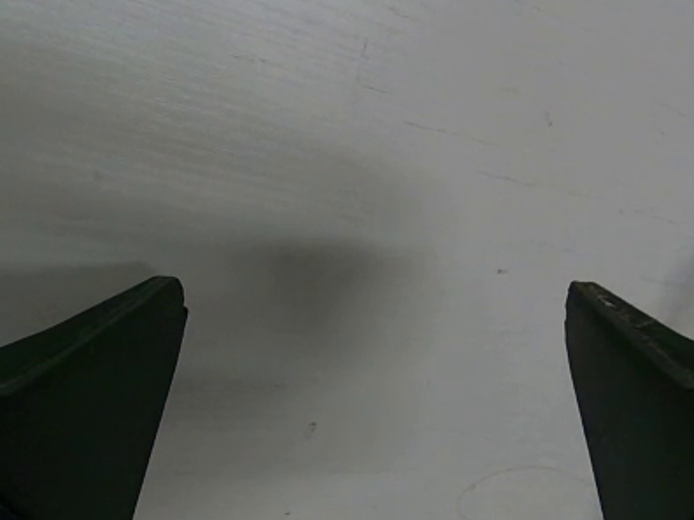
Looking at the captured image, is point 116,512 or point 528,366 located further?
point 528,366

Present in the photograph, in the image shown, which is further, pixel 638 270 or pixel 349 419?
pixel 638 270

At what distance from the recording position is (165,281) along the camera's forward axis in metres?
0.15

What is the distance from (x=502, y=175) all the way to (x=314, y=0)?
0.251 feet

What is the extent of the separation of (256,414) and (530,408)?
102 millimetres

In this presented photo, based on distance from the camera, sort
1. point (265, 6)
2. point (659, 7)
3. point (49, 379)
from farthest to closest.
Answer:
1. point (659, 7)
2. point (265, 6)
3. point (49, 379)

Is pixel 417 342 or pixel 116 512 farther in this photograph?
pixel 417 342

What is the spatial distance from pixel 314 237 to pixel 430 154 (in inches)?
1.53

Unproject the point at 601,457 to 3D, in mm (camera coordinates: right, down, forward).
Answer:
(46, 36, 122)

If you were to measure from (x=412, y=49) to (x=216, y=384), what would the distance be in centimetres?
10.3

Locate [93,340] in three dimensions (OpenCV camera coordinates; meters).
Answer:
(-0.040, 0.013, 0.112)

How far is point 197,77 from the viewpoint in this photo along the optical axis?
156mm

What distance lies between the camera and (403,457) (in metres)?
0.23

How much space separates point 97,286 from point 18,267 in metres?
0.02

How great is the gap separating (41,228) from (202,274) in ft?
0.13

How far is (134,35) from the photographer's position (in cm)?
14.7

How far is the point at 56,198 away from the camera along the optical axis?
0.507 feet

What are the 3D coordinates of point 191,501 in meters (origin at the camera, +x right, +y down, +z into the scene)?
(-0.043, 0.068, 0.202)

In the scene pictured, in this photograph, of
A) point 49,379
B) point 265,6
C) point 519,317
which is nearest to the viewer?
point 49,379

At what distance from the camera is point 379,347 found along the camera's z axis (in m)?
0.21

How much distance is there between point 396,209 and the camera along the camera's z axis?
19.0 centimetres

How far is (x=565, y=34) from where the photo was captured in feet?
0.62

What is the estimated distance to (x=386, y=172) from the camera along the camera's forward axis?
0.18 m
